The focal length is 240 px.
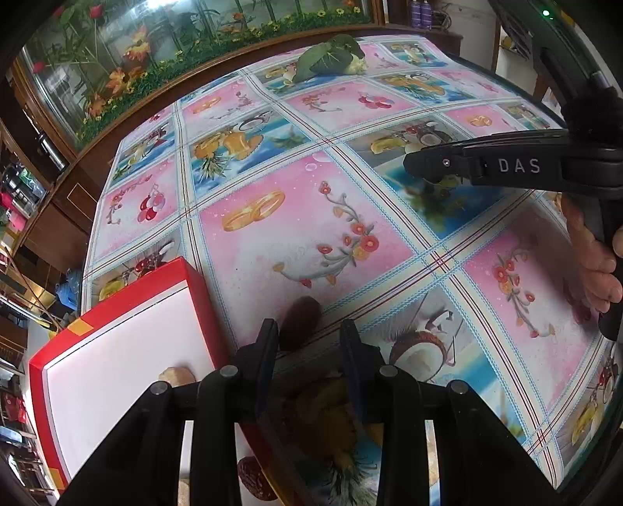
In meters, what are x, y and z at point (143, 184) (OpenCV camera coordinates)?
(-0.212, -0.101, 0.243)

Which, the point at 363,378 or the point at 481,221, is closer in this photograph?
the point at 363,378

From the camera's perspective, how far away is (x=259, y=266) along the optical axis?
158 millimetres

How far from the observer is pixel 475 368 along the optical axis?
10.2 cm

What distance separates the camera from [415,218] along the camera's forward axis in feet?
0.505

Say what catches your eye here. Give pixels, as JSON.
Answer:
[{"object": "red tray", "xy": [194, 276]}]

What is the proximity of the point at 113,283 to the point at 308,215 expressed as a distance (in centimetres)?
19.4

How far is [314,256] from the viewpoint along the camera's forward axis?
0.154 metres

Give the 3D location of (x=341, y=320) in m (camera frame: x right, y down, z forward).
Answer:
(0.018, 0.032, 0.132)

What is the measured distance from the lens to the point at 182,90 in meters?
0.758

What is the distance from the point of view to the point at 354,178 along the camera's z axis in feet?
0.590

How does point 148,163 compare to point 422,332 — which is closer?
point 422,332

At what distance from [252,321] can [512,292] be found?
0.171 meters

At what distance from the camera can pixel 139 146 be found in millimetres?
313

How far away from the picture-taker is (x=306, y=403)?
113 millimetres

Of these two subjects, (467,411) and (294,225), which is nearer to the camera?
(467,411)

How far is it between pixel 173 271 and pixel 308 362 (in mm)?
100

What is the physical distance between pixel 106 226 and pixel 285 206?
232mm
